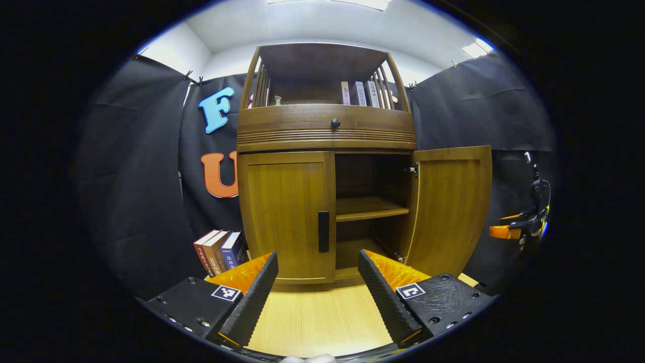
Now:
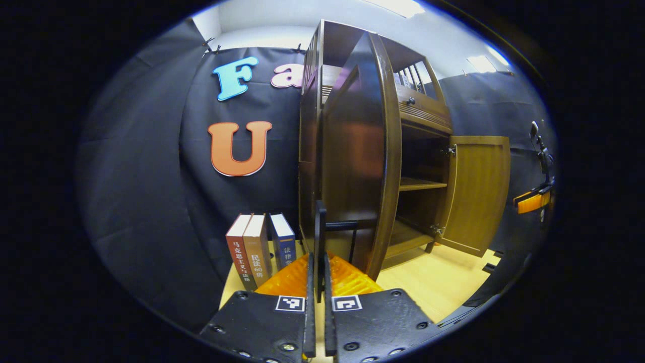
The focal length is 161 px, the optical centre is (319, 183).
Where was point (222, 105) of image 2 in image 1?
[210, 137]
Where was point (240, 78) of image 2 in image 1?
[220, 111]
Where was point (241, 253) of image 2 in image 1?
[203, 255]
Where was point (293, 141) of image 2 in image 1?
hidden
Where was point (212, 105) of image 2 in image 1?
[202, 137]
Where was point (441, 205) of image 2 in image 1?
[404, 233]
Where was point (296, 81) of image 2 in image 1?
hidden
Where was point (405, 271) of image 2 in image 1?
[353, 295]
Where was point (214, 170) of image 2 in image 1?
[208, 193]
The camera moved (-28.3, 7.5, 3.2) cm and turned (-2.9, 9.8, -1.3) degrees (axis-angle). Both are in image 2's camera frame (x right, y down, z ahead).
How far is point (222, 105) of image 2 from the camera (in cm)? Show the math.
In image 1: (210, 137)
Lens distortion: too large to triangulate
Depth ≈ 57.6 cm
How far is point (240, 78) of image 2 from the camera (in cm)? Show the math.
In image 1: (220, 111)
Lens distortion: too large to triangulate
Depth ≈ 57.6 cm
